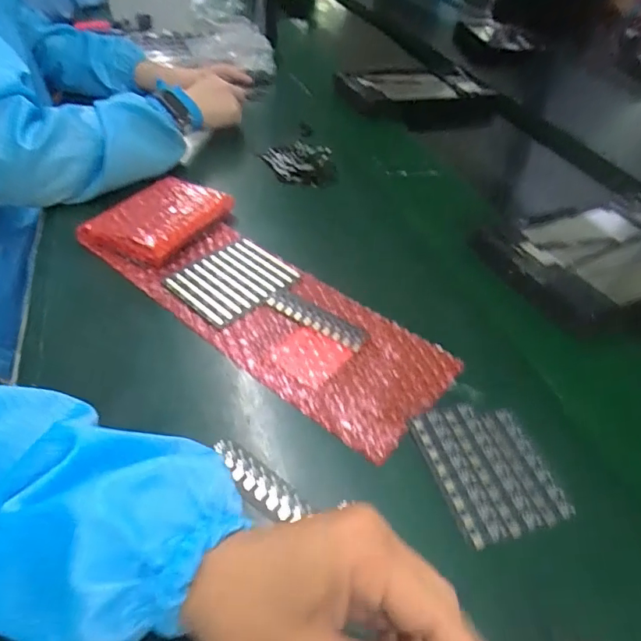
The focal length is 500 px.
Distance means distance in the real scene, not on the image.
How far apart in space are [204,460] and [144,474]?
32 millimetres

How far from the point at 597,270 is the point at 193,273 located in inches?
14.90

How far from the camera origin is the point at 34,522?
20.0 cm

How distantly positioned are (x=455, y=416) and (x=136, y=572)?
0.237 m

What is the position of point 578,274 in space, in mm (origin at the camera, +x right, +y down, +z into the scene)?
(237, -42, 464)

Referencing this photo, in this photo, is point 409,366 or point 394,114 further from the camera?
point 394,114

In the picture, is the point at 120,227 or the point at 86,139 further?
the point at 86,139

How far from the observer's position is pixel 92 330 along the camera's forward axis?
1.393 feet

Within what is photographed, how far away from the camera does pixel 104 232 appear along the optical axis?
0.491 m

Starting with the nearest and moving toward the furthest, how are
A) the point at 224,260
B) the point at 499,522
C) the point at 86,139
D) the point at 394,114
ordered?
the point at 499,522, the point at 224,260, the point at 86,139, the point at 394,114

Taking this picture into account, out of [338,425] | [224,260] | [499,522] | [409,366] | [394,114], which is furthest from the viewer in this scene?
[394,114]

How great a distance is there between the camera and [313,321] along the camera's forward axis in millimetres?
421

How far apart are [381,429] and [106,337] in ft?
0.784

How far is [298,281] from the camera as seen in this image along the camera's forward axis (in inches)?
18.08

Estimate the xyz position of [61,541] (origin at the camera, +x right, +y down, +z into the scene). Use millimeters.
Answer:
(-99, 85, 194)

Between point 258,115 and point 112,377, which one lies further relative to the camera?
point 258,115

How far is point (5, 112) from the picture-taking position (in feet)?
1.674

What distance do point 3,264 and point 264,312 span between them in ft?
1.407

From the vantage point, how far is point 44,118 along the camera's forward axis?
0.530m

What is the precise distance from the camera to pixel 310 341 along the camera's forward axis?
40.6cm

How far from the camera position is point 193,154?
66.2 cm

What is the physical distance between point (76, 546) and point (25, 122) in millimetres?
486

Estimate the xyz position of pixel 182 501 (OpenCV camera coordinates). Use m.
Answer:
(-0.060, 0.079, 0.221)
